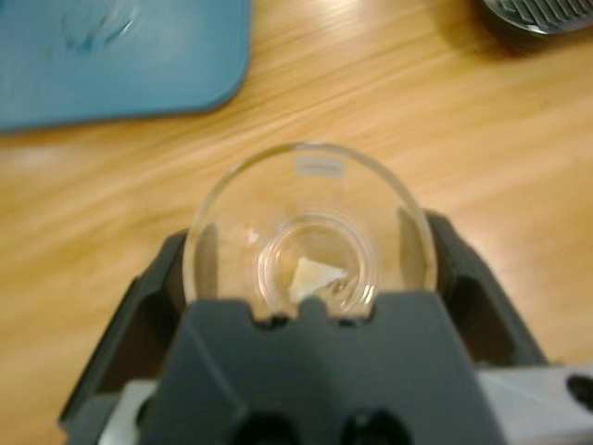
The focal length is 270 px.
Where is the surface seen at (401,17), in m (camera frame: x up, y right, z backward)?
(0.145, 0.064, -0.176)

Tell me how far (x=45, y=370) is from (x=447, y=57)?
32.5 cm

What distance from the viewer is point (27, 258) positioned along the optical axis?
0.183m

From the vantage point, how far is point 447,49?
0.561 ft

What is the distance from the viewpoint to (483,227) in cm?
15.7

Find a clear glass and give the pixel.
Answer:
[311, 232]

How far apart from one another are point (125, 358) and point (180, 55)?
0.647 ft

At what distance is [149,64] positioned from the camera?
0.613 feet

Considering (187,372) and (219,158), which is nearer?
(187,372)

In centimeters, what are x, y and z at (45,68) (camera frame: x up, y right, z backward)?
(12.8, -19.1, -19.6)

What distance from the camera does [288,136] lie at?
175 millimetres

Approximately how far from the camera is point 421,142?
166 millimetres

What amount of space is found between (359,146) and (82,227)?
0.617 ft

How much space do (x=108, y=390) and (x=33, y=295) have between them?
17.8cm

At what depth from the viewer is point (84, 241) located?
7.09 inches

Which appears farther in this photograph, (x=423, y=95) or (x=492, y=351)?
(x=423, y=95)

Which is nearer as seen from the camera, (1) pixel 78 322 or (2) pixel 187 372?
(2) pixel 187 372

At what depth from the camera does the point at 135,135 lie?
18.4cm
